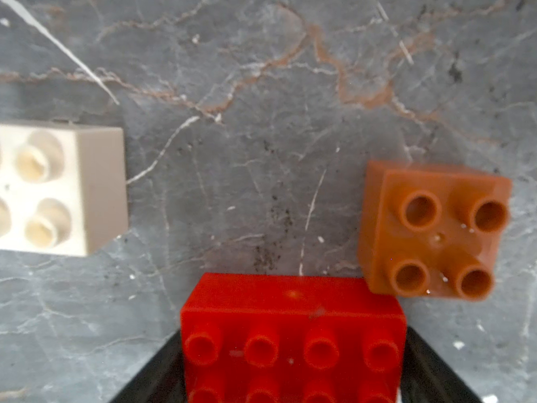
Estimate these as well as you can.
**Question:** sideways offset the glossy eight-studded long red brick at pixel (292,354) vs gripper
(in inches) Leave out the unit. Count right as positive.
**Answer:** -0.1

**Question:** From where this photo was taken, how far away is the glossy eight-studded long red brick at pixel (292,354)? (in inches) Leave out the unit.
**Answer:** 3.1

